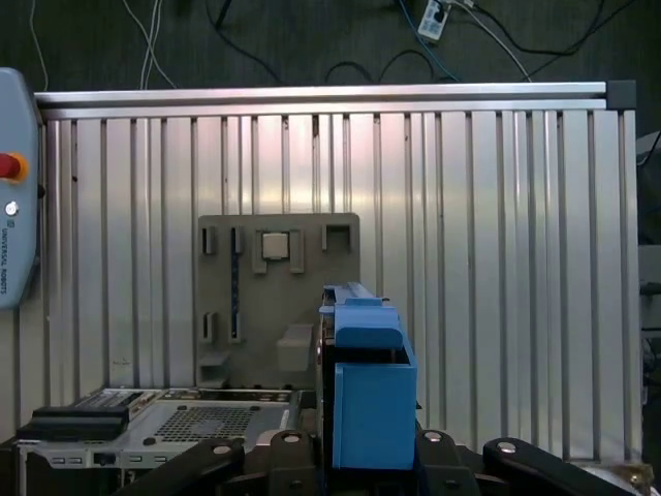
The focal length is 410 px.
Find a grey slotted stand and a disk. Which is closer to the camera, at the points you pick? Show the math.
Grey slotted stand: pixel (279, 300), depth ≈ 52.4 cm
Disk: pixel (367, 393), depth ≈ 10.6 cm
Comparison: 10.6 < 52.4
Closer: disk
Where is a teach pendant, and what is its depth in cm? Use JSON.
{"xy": [17, 208], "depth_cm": 49.6}
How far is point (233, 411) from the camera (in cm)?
45.0
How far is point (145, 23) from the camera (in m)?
1.395
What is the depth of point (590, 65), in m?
1.378
